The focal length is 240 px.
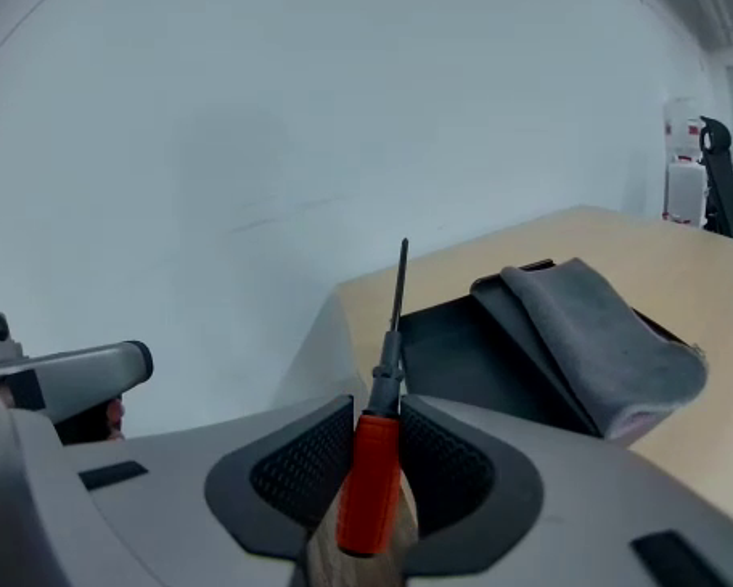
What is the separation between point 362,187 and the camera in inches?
22.79

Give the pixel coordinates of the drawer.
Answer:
(473, 356)

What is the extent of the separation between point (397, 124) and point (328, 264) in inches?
16.13

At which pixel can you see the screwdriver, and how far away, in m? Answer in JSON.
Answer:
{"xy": [372, 491], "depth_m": 0.093}

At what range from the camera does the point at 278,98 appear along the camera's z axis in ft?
1.50

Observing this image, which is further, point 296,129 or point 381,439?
point 296,129

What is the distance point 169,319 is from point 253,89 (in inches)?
26.01

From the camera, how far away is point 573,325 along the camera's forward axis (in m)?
0.19

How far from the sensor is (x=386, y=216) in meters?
0.62

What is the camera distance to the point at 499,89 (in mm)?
514

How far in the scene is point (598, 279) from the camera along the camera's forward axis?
0.727 feet

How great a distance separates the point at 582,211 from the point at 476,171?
0.45m

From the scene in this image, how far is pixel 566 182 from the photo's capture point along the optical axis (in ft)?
2.21

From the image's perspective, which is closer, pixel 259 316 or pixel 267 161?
pixel 267 161

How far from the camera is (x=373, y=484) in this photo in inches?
3.68

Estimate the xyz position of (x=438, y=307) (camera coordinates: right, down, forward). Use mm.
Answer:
(99, 21, 327)

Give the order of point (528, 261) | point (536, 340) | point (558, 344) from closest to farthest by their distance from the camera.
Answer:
point (558, 344), point (536, 340), point (528, 261)

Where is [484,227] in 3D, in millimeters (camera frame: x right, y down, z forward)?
(368, -203, 685)

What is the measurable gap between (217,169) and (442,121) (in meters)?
0.59
